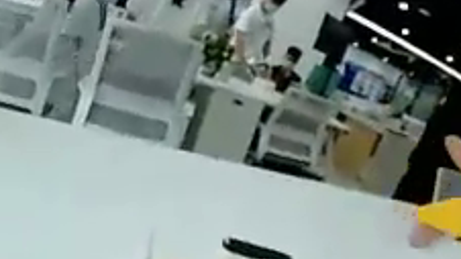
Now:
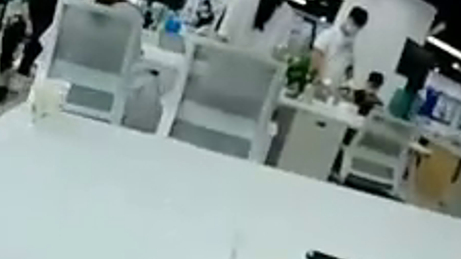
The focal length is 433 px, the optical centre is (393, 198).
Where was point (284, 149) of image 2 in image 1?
[201, 130]
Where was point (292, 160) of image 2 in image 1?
[209, 141]
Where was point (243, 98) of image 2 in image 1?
[161, 80]
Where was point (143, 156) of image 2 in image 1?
[62, 147]
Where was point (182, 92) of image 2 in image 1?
[99, 75]
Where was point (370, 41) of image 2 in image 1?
[289, 18]
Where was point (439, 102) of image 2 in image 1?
[357, 77]
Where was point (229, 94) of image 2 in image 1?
[147, 76]
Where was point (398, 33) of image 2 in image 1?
[318, 9]
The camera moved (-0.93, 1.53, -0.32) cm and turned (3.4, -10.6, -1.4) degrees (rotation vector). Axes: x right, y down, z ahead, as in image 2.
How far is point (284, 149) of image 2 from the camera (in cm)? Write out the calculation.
Match in image 1: (201, 130)
Lens distortion: too large to triangulate
Depth ≈ 288.5 cm
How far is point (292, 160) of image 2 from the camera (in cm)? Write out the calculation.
Match in image 1: (209, 141)
Lens distortion: too large to triangulate
Depth ≈ 292.7 cm
